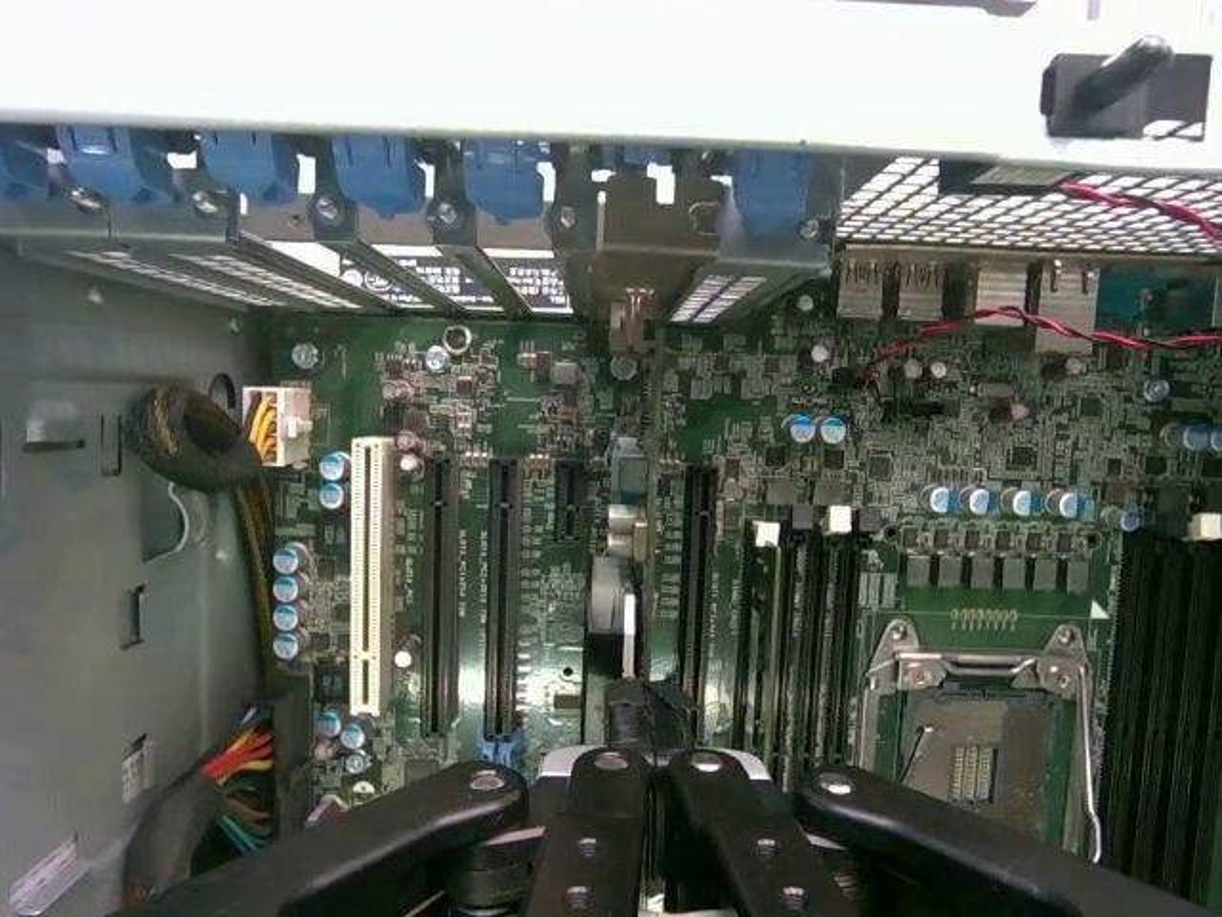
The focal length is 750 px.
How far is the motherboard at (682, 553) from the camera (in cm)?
24.3
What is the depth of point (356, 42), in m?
0.084
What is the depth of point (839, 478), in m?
0.239
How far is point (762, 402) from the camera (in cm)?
23.8
